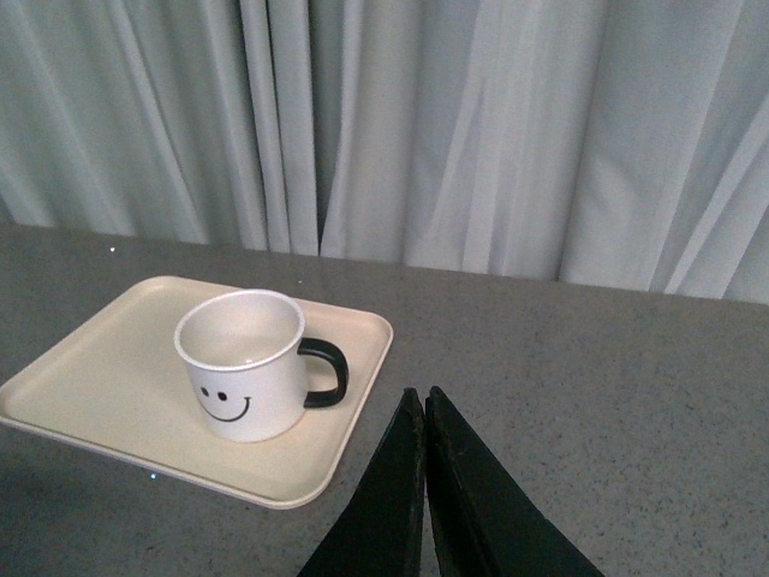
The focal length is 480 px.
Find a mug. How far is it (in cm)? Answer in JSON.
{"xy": [242, 341], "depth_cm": 39.3}
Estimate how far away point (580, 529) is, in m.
0.312
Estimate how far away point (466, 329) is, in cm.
49.5
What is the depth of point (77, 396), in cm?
41.2
